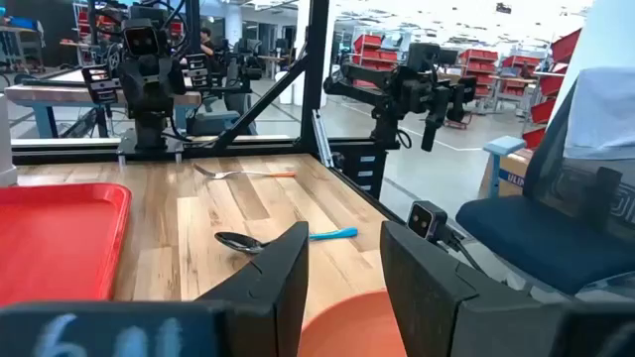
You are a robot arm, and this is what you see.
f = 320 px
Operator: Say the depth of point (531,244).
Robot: Approximately 1.06 m.
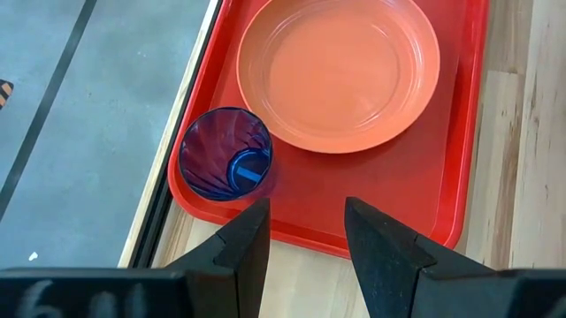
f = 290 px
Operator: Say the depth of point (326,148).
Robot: Approximately 0.34 m.
